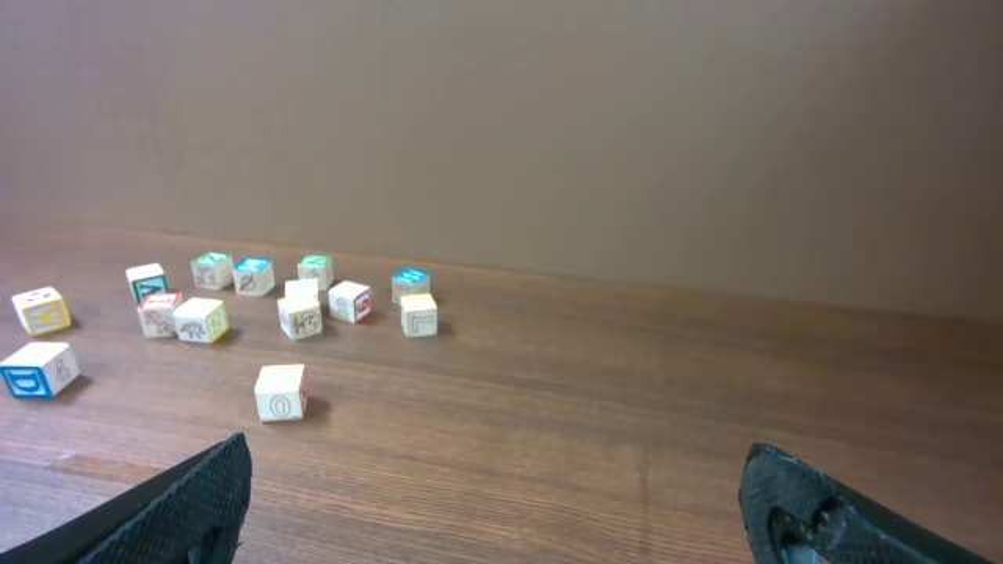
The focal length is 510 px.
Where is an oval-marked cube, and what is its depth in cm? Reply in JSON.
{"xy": [281, 390], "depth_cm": 35.9}
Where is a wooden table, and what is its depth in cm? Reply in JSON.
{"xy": [629, 409], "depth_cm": 40.4}
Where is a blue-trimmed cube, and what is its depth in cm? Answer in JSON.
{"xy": [33, 372], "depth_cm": 37.0}
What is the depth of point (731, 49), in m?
0.509
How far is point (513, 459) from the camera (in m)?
0.349
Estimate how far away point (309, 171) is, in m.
0.630
